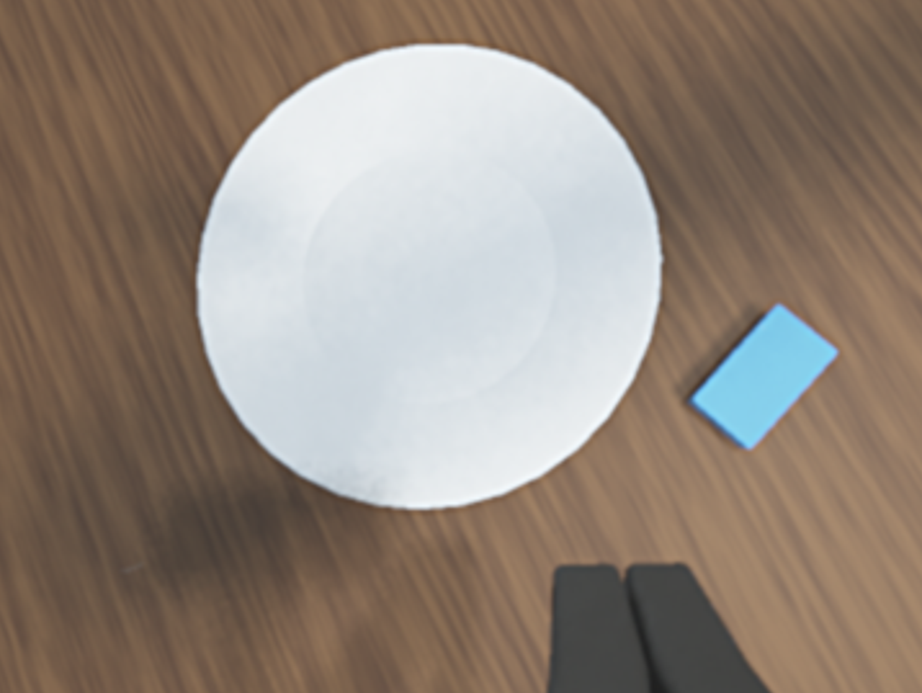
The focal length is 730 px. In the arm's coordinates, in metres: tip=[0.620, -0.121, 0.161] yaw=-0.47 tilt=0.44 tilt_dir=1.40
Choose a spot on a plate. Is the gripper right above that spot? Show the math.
Plate: at (428, 276)
Spot straight below the gripper: (606, 508)
Offset right in the picture ≈ -0.078 m
Offset up in the picture ≈ 0.106 m
Picture right, in the arm's axes = (cos(yaw), sin(yaw)) = (cos(-0.47), sin(-0.47)) = (0.892, -0.453)
Picture up, in the arm's axes = (-sin(yaw), cos(yaw)) = (0.453, 0.892)
Move = offset right × picture right + offset up × picture up = -0.078 × (0.892, -0.453) + 0.106 × (0.453, 0.892) = (-0.022, 0.130) m
Goal = tip + move = (0.620, -0.121) + (-0.022, 0.130) = (0.598, 0.009) m
Distance to move = √((-0.022)² + 0.130²) = 0.132 m
Lined up (within 0.02 m)? 0.132 ≥ 0.02, so no
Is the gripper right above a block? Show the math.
Block: at (761, 377)
Spot straight below the gripper: (606, 508)
Offset right in the picture ≈ 0.064 m
Offset up in the picture ≈ 0.054 m
Picture right, in the arm's axes = (cos(yaw), sin(yaw)) = (cos(-0.47), sin(-0.47)) = (0.892, -0.453)
Picture up, in the arm's axes = (-sin(yaw), cos(yaw)) = (0.453, 0.892)
Move = offset right × picture right + offset up × picture up = 0.064 × (0.892, -0.453) + 0.054 × (0.453, 0.892) = (0.082, 0.019) m
Goal = tip + move = (0.620, -0.121) + (0.082, 0.019) = (0.702, -0.102) m
Distance to move = √(0.082² + 0.019²) = 0.084 m
Lined up (within 0.02 m)? 0.084 ≥ 0.02, so no
